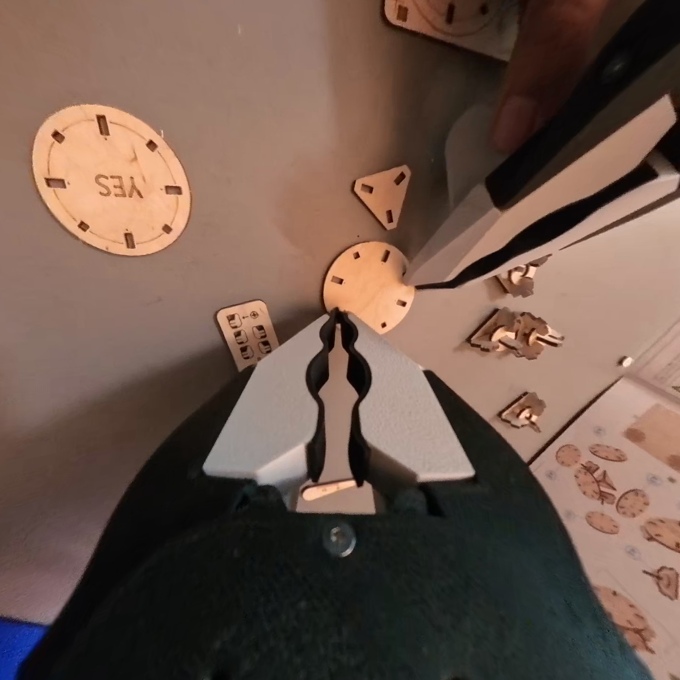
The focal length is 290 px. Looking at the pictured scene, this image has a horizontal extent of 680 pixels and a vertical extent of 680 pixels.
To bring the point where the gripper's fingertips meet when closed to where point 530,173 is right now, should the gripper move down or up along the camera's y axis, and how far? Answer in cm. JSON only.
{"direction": "up", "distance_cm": 3.6}

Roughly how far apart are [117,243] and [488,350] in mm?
200

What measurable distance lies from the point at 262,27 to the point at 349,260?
3.73 inches

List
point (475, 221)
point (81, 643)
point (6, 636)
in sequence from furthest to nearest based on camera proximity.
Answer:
point (6, 636)
point (475, 221)
point (81, 643)

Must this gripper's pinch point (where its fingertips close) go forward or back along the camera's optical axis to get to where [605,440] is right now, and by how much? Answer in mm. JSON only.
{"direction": "forward", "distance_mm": 77}

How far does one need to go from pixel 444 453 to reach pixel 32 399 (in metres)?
0.187

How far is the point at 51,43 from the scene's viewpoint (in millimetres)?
98

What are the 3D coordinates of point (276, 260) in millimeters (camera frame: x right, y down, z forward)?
(-32, -40, 142)

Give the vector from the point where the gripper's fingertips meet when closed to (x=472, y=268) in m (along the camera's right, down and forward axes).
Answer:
(0.064, -0.020, -0.014)

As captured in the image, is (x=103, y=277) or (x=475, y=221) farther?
(x=103, y=277)

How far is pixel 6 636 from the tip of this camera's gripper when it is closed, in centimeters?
28.4

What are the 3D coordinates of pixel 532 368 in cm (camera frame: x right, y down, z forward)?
(14.4, 2.2, 21.4)

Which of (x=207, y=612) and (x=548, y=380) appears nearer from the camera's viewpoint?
(x=207, y=612)

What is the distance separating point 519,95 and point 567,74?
0.012 meters

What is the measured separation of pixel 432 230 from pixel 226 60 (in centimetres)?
11.6

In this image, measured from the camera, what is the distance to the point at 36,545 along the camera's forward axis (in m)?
0.167

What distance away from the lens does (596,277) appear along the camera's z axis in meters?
0.197

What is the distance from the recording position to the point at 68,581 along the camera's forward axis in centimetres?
18.2

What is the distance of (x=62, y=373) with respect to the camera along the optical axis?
0.449ft

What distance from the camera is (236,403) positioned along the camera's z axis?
0.267 feet

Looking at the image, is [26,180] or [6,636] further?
[6,636]

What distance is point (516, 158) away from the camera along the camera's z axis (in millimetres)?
91

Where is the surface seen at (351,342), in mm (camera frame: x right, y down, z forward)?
(5, 1, 122)

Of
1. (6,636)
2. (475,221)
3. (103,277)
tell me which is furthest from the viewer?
(6,636)

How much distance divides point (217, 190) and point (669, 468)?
34.0 cm

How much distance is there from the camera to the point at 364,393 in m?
0.093

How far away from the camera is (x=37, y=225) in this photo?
0.115 metres
